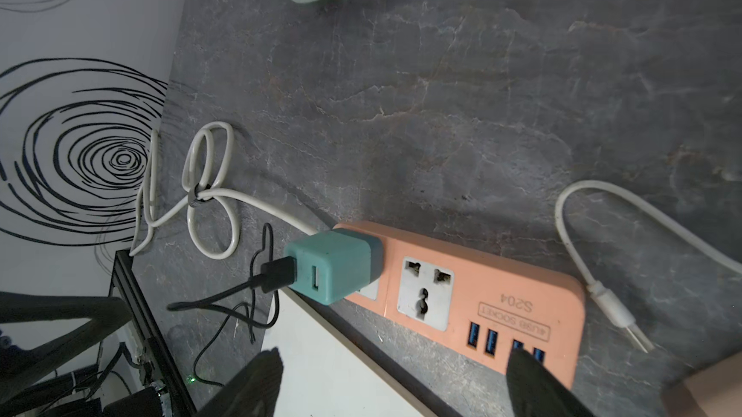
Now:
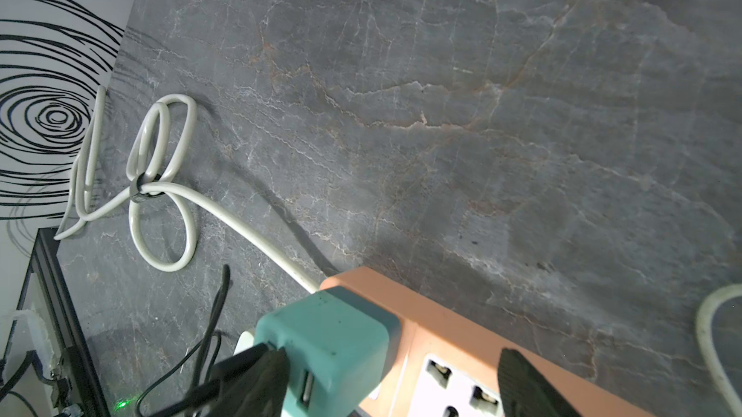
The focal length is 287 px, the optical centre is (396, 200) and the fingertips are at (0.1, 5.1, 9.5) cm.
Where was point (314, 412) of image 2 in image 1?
[322, 290]
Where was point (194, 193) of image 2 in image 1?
[235, 192]
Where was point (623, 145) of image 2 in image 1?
[503, 105]
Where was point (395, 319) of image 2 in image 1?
[377, 239]
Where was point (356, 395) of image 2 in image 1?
[350, 281]
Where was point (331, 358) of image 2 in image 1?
[327, 256]
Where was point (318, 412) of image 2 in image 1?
[324, 289]
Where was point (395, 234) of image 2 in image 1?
[371, 196]
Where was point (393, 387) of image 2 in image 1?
[385, 287]
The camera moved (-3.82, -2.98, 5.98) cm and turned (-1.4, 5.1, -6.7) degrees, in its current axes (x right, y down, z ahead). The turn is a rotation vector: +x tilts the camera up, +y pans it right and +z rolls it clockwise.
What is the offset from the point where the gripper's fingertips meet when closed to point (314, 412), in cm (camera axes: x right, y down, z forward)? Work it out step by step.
In image 1: (322, 290)
Lens distortion: small
With the camera's turn undone = (322, 290) rotated by (1.4, -5.1, 6.7) degrees = (285, 274)
Disparity in y = 274 − 412 = -138 px
Pixels from centre = 274 − 200 = 74 px
Depth = (focal length × move down − pixels from centre × move ahead) ÷ disparity = (287 × (-2.98) − 74 × 5.98) ÷ (-138) = (-855.26 − 442.52) ÷ (-138) = -1297.78 ÷ (-138) = 9.4 cm
Right of the camera ≈ -2.7 cm
Down from the camera ≈ 6.5 cm
From the fingertips = (right, down, depth) − fingertips = (-2.7, 6.5, 9.4) − (0.1, 5.1, 9.5) = (-2.8, 1.4, -0.1) cm
If I closed now, would that point be between the fingertips? maybe
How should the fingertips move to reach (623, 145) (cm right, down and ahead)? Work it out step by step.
In image 1: (503, 105)
Lens distortion: small
With the camera's turn undone = (503, 105) rotated by (1.4, -5.1, 6.7) degrees = (486, 112)
Disparity in x = 486 − 623 = -137 px
Pixels from centre = 486 − 396 = 90 px
Depth = (focal length × move right − pixels from centre × move ahead) ÷ disparity = (287 × (-3.82) − 90 × 5.98) ÷ (-137) = (-1096.34 − 538.2) ÷ (-137) = -1634.54 ÷ (-137) = 11.9 cm
Right of the camera = (x − centre x) × depth ÷ focal length = (623 − 396) × 11.9 ÷ 287 = 9.4 cm
Down from the camera = (y − centre y) × depth ÷ focal length = (145 − 200) × 11.9 ÷ 287 = -2.3 cm
From the fingertips = (right, down, depth) − fingertips = (9.4, -2.3, 11.9) − (0.1, 5.1, 9.5) = (9.3, -7.4, 2.4) cm
If I closed now, would that point be between the fingertips? no
